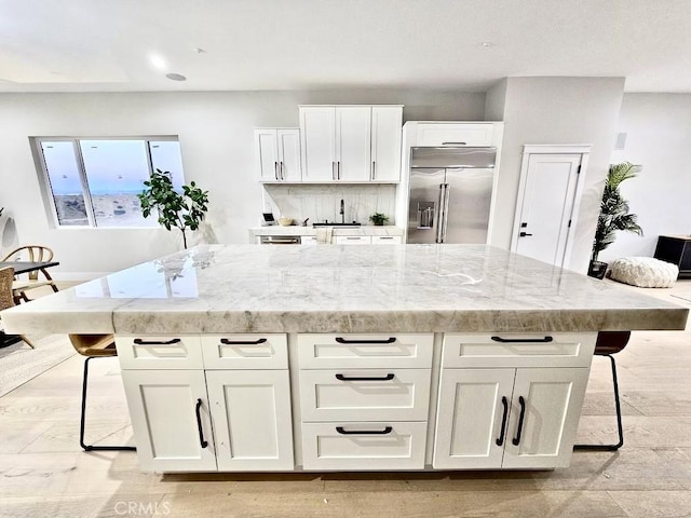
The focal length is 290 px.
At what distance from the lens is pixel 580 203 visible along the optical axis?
12.4 ft

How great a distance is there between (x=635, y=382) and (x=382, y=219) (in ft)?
9.87

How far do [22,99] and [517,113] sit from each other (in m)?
6.70

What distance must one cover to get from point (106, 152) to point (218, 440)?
4.98 m

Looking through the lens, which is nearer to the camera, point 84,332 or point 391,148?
point 84,332

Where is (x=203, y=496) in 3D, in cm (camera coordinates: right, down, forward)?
(-64, 107, 129)

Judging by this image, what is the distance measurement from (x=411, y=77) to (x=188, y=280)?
3.58 m

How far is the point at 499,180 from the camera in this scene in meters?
3.74

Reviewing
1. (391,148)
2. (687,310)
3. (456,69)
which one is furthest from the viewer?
(391,148)

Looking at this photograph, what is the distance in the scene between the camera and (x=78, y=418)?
68.9 inches

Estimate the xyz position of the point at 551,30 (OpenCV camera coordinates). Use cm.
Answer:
(177, -197, 248)

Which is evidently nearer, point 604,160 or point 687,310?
point 687,310

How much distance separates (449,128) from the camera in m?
3.59

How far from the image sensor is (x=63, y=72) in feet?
11.1

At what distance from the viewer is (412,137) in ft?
11.8

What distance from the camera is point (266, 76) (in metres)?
3.51

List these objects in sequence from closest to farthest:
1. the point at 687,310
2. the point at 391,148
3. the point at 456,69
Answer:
the point at 687,310, the point at 456,69, the point at 391,148

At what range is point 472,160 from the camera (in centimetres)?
352

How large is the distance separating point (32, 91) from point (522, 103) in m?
6.51

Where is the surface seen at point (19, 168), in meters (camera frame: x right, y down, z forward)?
(-4.78, -1.32, 4.22)

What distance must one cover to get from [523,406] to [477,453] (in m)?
0.29

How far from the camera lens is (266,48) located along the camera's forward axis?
110 inches

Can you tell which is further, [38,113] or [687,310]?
[38,113]
